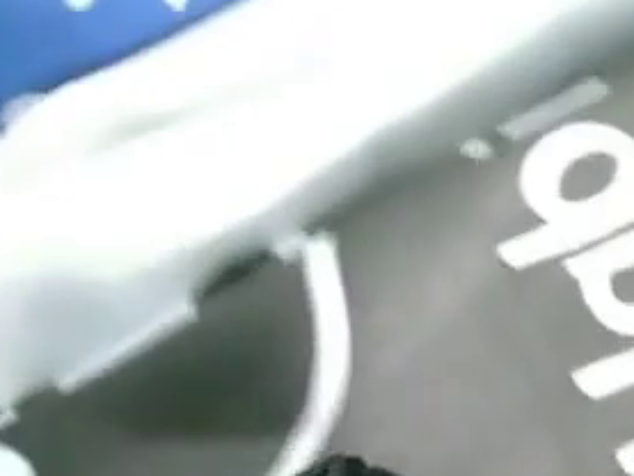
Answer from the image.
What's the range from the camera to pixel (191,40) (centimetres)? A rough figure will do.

15 cm.

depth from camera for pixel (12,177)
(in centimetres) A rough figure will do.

15 cm.

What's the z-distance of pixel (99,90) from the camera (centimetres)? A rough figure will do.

15 cm.

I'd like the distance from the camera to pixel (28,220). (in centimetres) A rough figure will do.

15 cm.

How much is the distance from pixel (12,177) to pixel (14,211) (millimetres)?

5 mm.

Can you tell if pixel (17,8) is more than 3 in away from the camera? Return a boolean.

True

